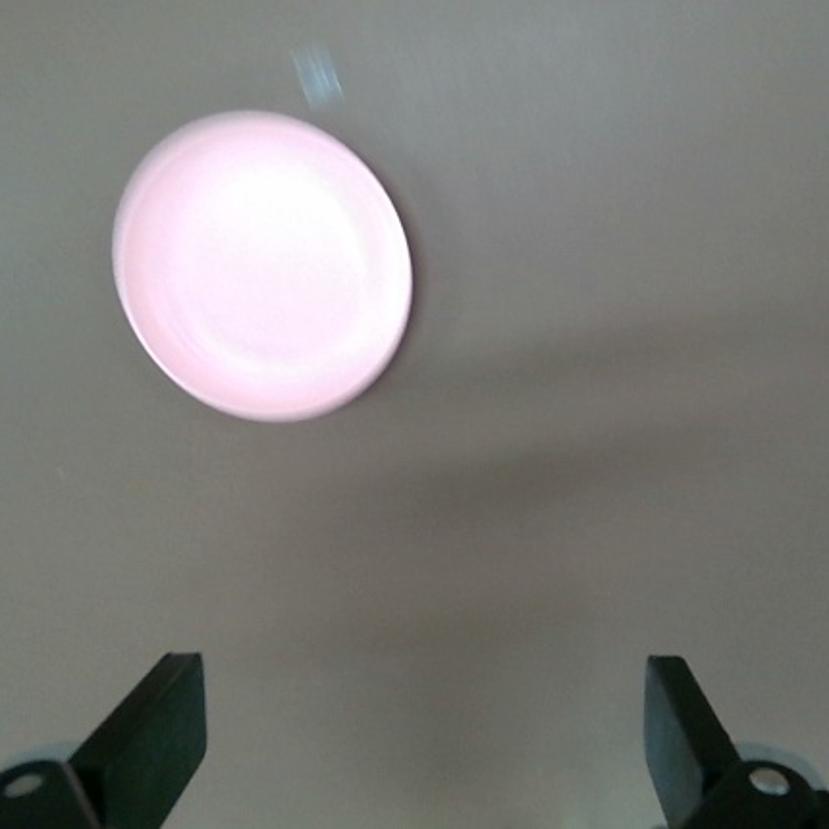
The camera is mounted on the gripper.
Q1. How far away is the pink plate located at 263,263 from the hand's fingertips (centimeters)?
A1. Around 39.4 centimeters to the pink plate located at 263,263.

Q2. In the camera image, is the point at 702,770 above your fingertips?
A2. No.

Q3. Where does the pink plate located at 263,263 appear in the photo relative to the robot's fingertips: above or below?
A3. The pink plate located at 263,263 appears above the robot's fingertips in the photo.

